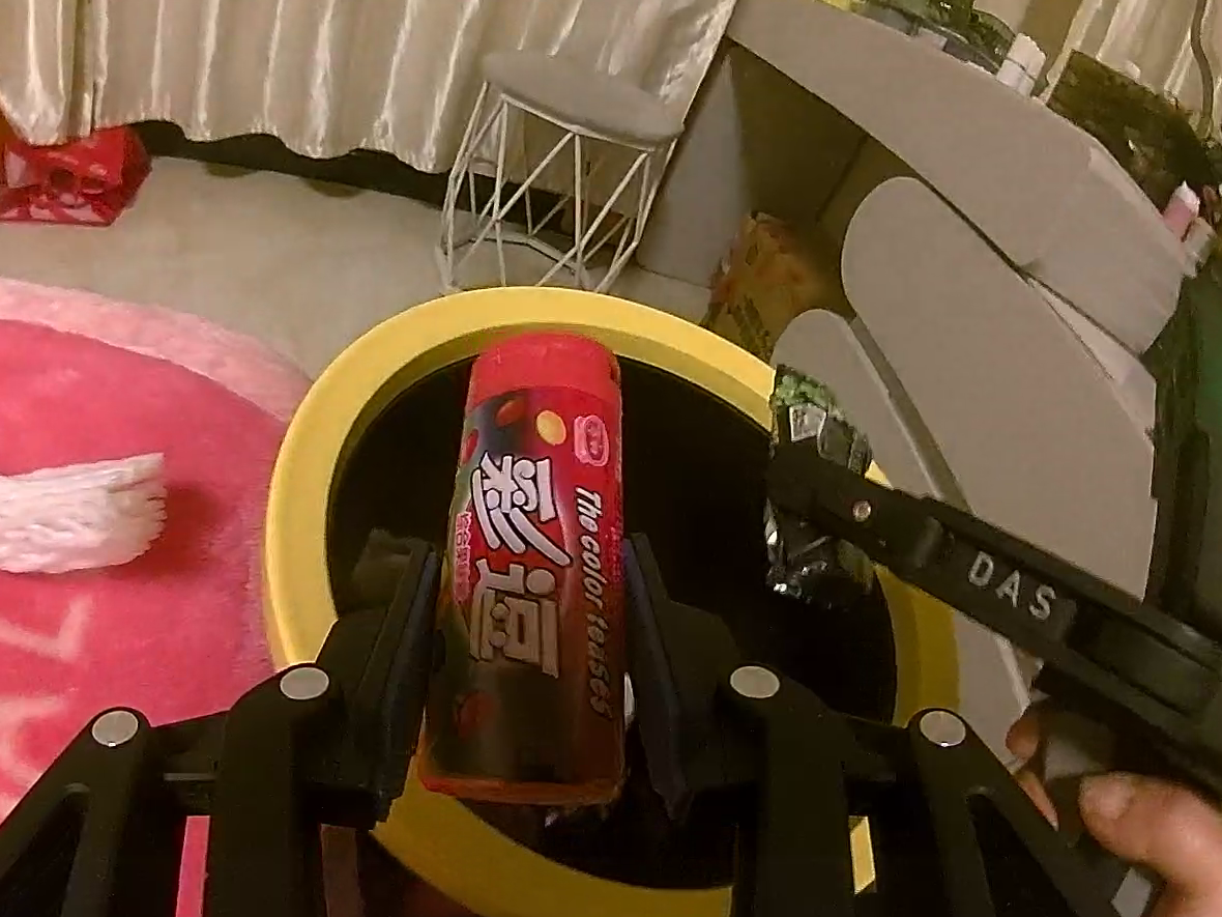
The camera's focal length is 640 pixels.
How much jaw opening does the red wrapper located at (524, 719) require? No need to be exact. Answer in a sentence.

Measured across, the red wrapper located at (524, 719) comes to 30 millimeters.

